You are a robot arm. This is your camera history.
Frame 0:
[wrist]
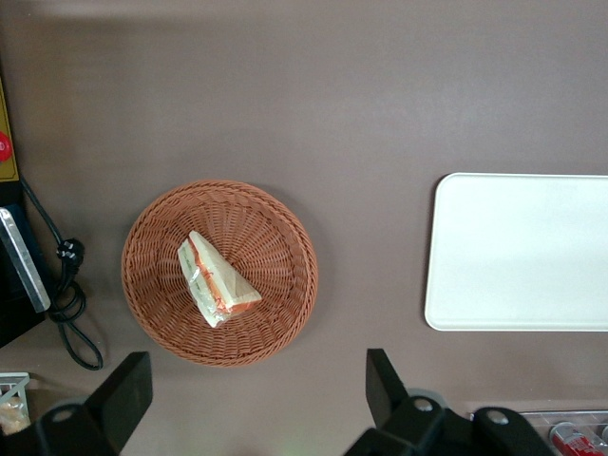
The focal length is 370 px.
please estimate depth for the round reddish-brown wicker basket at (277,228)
Close to 0.574 m.
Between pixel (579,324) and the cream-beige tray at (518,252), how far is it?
0.177 m or so.
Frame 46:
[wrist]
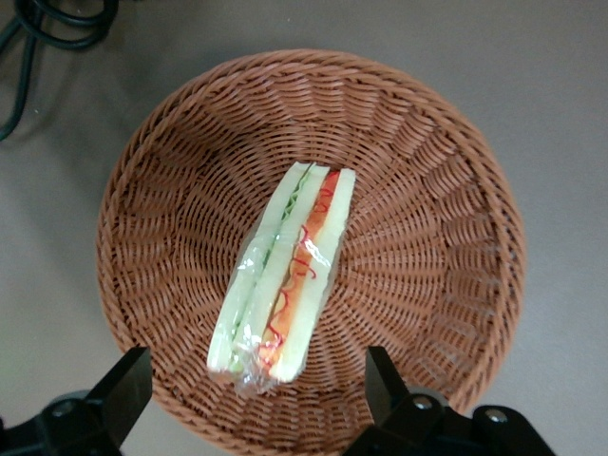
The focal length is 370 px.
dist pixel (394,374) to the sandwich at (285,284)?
My estimate is 0.093 m.
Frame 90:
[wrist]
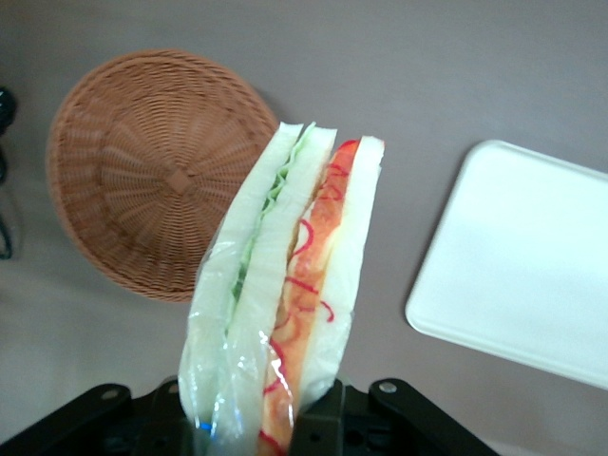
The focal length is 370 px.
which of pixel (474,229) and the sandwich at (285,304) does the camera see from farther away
I think pixel (474,229).
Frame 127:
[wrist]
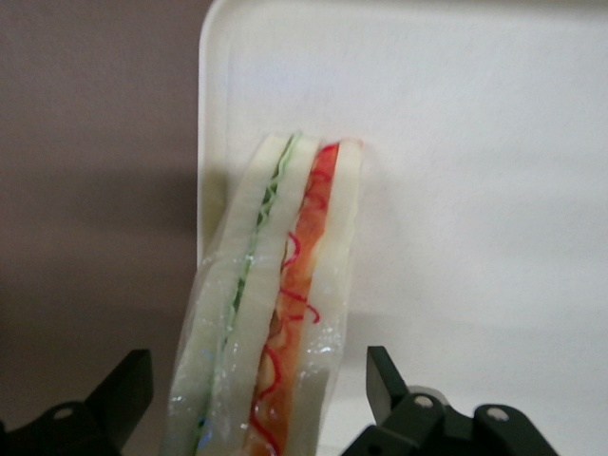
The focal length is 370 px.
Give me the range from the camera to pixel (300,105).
I'd estimate 0.178 m.
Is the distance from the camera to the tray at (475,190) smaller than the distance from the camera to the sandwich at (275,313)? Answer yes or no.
no
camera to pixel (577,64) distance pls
I'd say 0.163 m.
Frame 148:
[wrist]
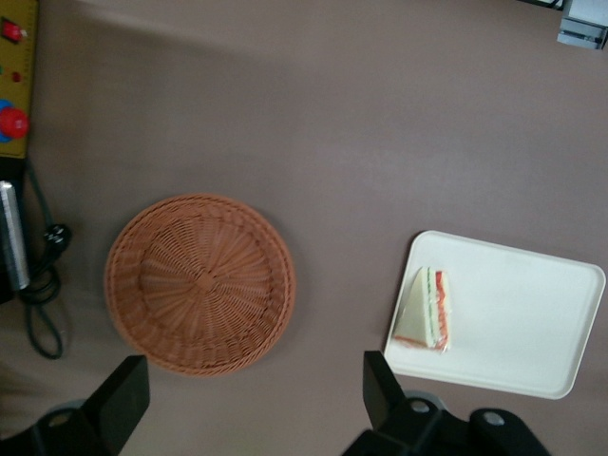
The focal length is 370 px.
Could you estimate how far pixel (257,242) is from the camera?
0.608 m.
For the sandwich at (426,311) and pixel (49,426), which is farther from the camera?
The sandwich at (426,311) is further.
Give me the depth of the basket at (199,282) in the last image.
Around 0.614 m.
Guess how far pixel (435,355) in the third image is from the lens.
Looks like 0.523 m.
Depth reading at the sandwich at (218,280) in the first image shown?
Maybe 0.504 m.
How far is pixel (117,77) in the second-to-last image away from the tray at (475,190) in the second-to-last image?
Straight line: 0.188 m.
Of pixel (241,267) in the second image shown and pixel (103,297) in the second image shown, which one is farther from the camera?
Pixel (103,297) in the second image shown.
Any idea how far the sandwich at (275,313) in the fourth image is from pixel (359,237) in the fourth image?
Looks like 0.075 m.
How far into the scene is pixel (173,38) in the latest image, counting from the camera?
Roughly 0.575 m from the viewpoint.
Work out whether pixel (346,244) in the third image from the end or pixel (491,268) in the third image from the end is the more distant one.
I think pixel (491,268) in the third image from the end.
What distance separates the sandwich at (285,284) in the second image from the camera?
Estimated at 0.206 m.
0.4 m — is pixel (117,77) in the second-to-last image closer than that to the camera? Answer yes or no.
yes
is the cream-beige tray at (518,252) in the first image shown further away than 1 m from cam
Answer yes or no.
no
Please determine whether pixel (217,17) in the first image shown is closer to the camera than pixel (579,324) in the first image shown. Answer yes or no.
yes
